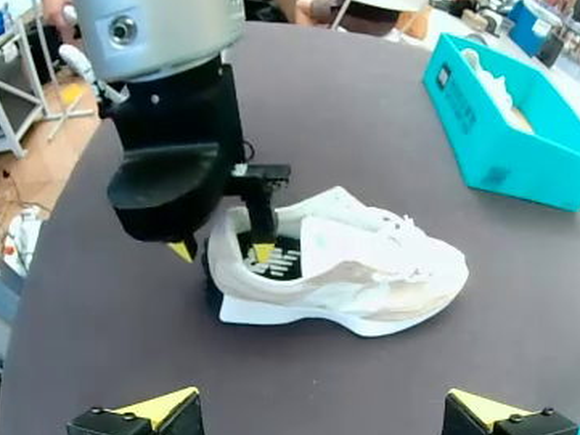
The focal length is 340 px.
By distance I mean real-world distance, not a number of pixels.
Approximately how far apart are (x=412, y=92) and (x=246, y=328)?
0.607 metres

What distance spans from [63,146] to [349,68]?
1.691 metres

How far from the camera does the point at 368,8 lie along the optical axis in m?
1.579

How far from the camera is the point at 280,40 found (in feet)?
2.537

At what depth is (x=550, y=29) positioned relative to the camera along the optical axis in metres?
3.163

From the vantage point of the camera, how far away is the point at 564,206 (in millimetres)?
508

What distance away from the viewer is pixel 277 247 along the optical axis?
348mm

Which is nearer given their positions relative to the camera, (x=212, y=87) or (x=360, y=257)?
(x=212, y=87)

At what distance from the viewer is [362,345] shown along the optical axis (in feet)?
1.107

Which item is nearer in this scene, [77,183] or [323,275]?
[323,275]

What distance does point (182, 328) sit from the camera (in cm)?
33.5

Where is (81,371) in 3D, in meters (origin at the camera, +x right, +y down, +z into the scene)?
(-0.235, 0.155, 0.291)

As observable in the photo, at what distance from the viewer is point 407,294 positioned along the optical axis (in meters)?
0.314

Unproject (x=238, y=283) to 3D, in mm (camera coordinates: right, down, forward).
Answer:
(-46, 57, 291)

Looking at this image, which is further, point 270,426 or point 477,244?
point 477,244

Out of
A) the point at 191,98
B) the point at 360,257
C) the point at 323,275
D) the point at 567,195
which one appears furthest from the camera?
the point at 567,195

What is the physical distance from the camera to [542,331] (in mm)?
358

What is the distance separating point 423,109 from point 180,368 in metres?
0.632

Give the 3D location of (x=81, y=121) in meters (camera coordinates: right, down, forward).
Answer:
(-1.286, -0.640, 1.745)

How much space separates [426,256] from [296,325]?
0.156 m

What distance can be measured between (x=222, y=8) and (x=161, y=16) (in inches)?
1.30

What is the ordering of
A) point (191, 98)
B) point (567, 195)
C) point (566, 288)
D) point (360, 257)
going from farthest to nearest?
point (567, 195) > point (566, 288) > point (360, 257) > point (191, 98)

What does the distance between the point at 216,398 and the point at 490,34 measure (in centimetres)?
551.0
